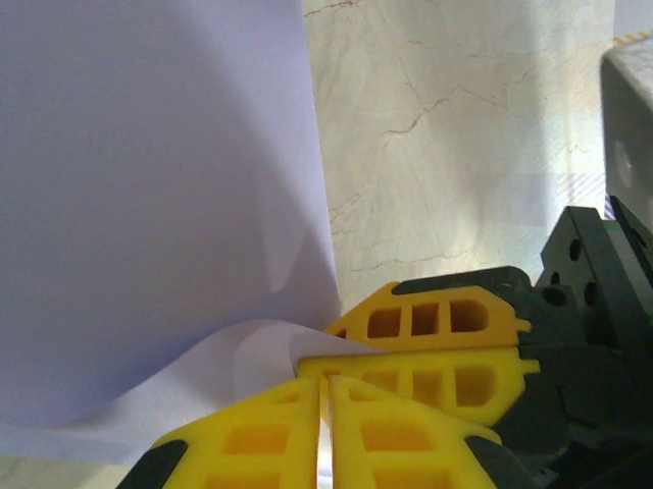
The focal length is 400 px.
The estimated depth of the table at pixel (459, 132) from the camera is 0.195 meters.
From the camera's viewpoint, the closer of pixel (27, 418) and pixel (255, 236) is pixel (27, 418).
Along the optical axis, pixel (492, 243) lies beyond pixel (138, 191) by 0.154 meters.
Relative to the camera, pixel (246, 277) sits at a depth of 0.110 meters.
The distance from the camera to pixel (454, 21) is 0.180 meters.
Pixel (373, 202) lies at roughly 0.149 meters from the camera.
